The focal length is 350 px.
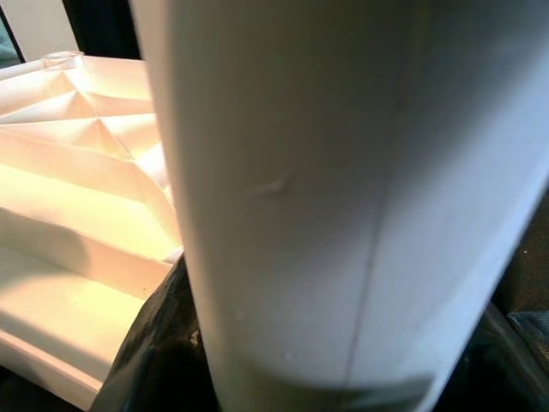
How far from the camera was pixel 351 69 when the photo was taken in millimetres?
42

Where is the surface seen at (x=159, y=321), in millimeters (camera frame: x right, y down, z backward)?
(-20, 22, -61)

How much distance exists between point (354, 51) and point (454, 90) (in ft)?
0.04

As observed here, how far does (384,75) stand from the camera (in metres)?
0.04

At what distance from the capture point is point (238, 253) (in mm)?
55

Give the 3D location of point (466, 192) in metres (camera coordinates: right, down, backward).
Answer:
(0.028, -0.001, -0.050)

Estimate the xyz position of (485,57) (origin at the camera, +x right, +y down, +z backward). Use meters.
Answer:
(0.026, -0.017, -0.042)

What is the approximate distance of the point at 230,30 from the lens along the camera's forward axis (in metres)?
0.04

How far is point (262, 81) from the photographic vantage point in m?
0.04

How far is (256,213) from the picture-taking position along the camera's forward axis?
5.2 centimetres

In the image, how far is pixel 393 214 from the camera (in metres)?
0.05

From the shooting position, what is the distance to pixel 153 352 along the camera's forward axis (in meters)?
0.06

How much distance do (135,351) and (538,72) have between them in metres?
0.07

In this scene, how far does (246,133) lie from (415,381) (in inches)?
1.91

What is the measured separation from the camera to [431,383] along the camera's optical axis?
0.06m
